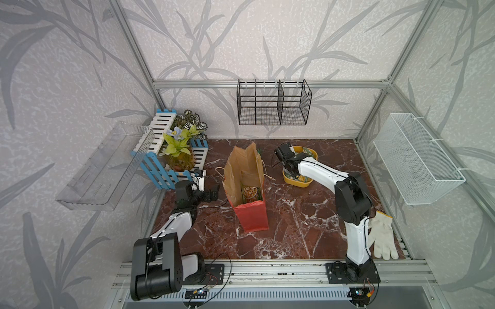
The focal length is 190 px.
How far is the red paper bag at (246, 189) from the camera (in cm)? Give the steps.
Actual size: about 37.5 cm
Edge pixels: (241, 147), (250, 231)
Size in the image = sqrt((250 - 241)^2 + (231 - 147)^2) = 84 px
Depth = focal length * actual size / size in the image = 190 * 37.5 / 84 = 84.8 cm
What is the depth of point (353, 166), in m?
1.102
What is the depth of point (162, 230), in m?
0.507
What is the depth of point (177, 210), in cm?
66.9
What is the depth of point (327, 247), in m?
0.822
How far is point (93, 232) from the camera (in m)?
0.652
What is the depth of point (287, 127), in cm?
122.1
